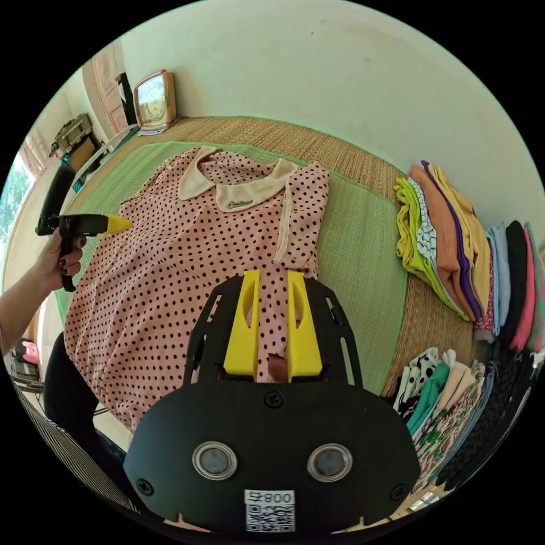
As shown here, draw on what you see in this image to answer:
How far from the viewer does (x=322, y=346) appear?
2.66 inches

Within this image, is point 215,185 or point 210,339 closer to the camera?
point 210,339

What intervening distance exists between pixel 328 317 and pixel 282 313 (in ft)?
0.39

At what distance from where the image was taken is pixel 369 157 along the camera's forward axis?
323 millimetres

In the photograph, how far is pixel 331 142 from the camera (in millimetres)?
330

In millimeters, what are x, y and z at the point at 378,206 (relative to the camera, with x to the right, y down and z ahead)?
(216, -141, 264)

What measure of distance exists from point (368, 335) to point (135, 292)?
0.35 meters

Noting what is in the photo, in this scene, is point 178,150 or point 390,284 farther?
point 178,150

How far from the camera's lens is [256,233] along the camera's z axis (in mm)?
230

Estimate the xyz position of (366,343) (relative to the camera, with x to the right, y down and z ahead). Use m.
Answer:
(0.132, 0.094, 0.190)

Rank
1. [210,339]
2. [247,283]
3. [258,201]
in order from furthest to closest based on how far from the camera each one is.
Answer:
[258,201] → [247,283] → [210,339]

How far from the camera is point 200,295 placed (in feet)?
0.66

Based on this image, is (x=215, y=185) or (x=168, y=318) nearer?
(x=168, y=318)

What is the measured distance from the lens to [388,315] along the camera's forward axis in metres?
0.20

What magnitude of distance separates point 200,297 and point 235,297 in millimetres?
134

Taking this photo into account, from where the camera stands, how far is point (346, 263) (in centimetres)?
22.5

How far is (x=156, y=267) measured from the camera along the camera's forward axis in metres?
0.21

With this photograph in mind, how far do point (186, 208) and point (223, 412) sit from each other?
0.30 m

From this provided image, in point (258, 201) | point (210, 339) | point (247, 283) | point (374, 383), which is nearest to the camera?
point (210, 339)

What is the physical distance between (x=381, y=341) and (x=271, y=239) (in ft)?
0.73

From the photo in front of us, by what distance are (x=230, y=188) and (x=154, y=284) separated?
20.8 cm

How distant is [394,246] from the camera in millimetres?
235

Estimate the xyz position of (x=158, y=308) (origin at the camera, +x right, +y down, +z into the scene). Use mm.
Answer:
(-165, 47, 194)
